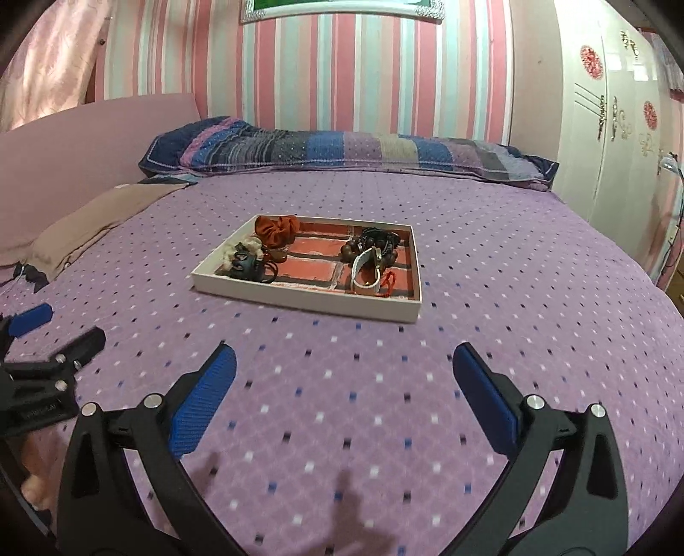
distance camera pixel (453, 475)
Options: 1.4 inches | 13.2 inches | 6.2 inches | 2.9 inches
6.2 inches
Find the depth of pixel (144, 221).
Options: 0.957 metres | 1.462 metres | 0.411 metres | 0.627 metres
0.627 metres
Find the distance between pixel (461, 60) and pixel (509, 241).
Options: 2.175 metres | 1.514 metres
1.514 metres
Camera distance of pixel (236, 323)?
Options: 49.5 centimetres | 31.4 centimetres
31.4 centimetres
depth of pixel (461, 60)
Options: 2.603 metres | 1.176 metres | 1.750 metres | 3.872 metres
1.176 metres
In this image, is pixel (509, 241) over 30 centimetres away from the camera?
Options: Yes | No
Yes
